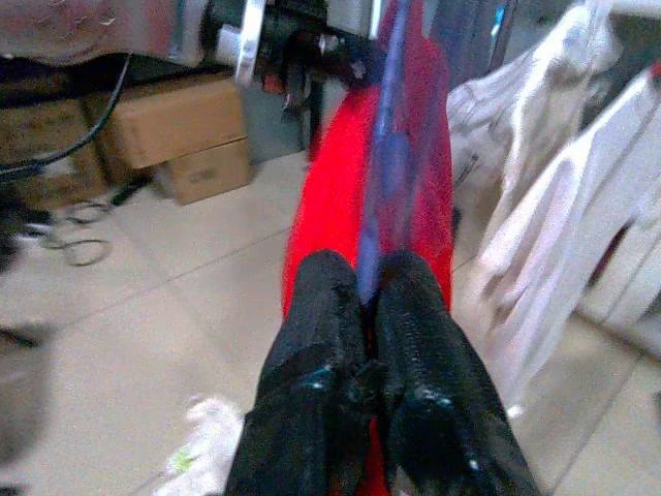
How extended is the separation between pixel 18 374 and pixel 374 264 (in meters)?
1.108

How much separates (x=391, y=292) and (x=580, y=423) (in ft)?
3.303

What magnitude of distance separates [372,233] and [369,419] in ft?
0.128

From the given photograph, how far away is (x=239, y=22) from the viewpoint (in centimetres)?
25.0

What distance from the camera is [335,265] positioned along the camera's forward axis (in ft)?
0.270

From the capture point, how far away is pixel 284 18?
0.838 feet

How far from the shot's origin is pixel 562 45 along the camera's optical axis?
428 mm

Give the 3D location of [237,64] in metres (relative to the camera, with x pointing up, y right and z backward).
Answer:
(0.112, -0.058, -0.263)

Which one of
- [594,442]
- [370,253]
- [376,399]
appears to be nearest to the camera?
[376,399]

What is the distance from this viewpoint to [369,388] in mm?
62

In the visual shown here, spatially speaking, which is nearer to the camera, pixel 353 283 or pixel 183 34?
pixel 353 283

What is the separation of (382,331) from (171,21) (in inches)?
9.68

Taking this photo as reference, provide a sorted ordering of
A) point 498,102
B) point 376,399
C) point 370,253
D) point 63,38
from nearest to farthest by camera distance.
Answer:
point 376,399, point 370,253, point 63,38, point 498,102

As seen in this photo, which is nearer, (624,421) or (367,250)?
(367,250)

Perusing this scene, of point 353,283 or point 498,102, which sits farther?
point 498,102

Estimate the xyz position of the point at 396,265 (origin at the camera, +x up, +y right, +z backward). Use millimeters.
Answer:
(-4, 13, -82)

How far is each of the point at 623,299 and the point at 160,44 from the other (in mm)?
1168

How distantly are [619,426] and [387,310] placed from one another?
104.7 cm

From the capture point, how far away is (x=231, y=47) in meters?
0.256

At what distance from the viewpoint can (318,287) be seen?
0.075m

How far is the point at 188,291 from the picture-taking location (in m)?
1.085

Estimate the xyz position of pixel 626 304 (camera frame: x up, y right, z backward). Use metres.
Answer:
(-0.151, 0.733, -1.037)

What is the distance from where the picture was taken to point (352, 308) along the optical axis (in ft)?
0.235
